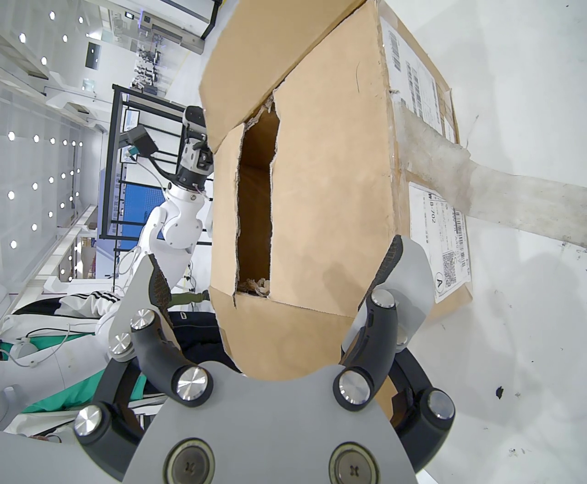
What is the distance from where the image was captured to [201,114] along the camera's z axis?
44.7 centimetres

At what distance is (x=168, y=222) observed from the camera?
448 mm

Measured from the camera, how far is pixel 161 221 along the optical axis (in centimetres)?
44.7

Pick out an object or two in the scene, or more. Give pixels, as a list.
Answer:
- torn tape strip (504,193)

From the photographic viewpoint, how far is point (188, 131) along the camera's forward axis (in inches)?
17.19

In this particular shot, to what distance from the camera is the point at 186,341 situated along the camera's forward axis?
36.98 inches

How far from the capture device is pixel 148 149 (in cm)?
37.5

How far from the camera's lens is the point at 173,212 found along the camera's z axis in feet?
1.470

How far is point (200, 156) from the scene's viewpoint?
41.1 cm
